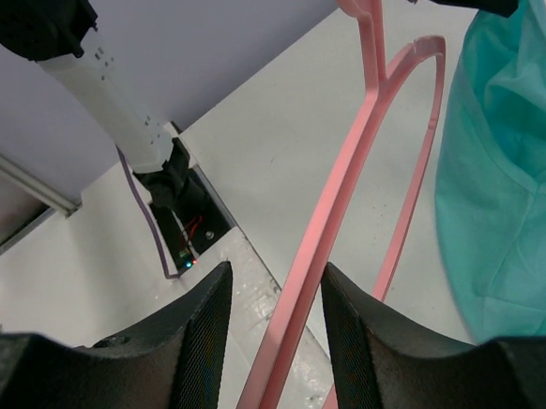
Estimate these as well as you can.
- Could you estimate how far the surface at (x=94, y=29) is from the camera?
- 41.7 centimetres, roughly.
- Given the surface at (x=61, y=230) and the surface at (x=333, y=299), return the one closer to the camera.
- The surface at (x=333, y=299), I think.
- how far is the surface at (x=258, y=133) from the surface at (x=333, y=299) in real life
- Close to 64.1 centimetres.
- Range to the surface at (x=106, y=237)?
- 74.9 centimetres from the camera.
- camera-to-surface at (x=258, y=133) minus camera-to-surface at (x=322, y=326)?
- Estimated 26.5 centimetres.
